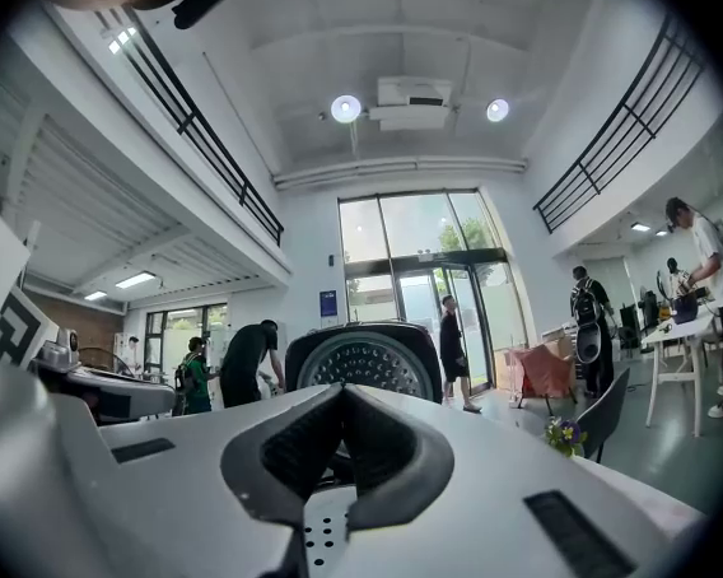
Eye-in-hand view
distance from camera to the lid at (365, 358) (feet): 1.0
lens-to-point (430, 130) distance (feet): 12.2
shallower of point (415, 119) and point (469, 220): point (415, 119)
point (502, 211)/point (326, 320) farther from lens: point (502, 211)
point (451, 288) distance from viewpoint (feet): 11.8
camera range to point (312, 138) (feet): 12.1
